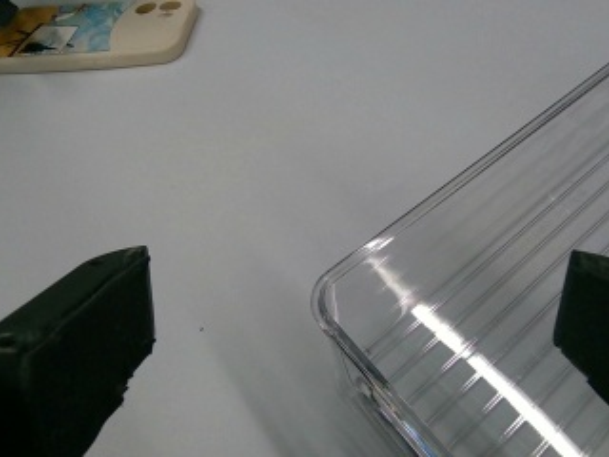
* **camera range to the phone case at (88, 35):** 32 cm
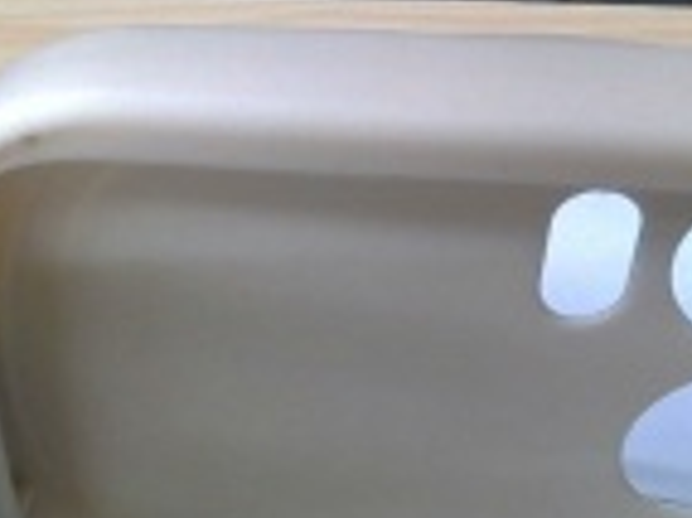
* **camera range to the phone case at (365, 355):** 8 cm
